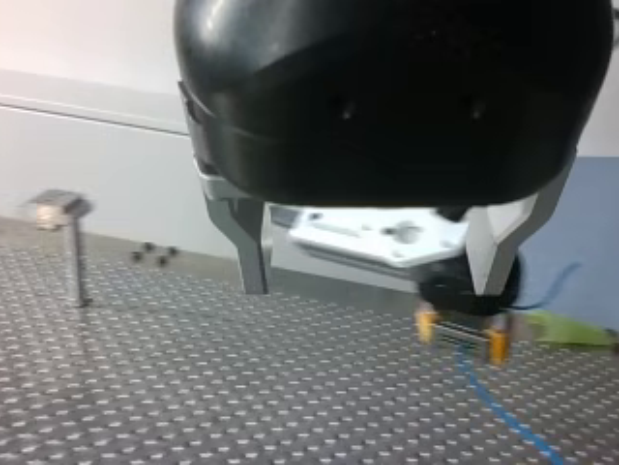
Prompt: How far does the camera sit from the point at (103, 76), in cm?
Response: 138.0 centimeters

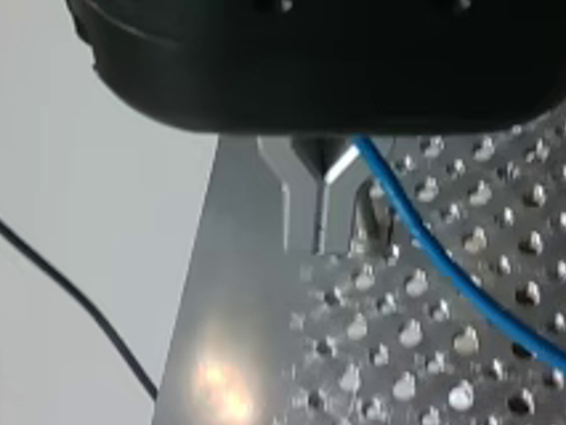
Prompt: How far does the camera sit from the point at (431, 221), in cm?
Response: 31.7 centimeters

